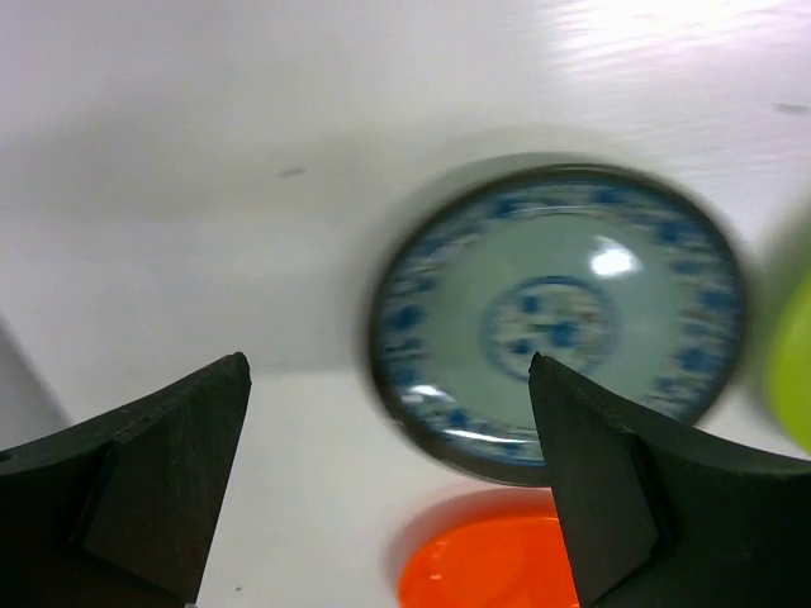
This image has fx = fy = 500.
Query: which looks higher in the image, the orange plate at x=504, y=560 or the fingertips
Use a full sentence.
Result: The fingertips are higher in the image.
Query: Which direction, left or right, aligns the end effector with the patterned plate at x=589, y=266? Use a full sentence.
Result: The lateral correction needed for the patterned plate at x=589, y=266 is to the right.
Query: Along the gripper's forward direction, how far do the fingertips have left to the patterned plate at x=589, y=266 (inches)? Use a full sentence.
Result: Looking down the gripper's axis, the fingertips are behind the patterned plate at x=589, y=266 by 2 in.
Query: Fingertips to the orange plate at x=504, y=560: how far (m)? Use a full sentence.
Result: Distance from the claw tips to the orange plate at x=504, y=560 is estimated at 0.19 m.
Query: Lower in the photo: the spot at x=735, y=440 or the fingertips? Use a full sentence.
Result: The spot at x=735, y=440 is lower in the photo.
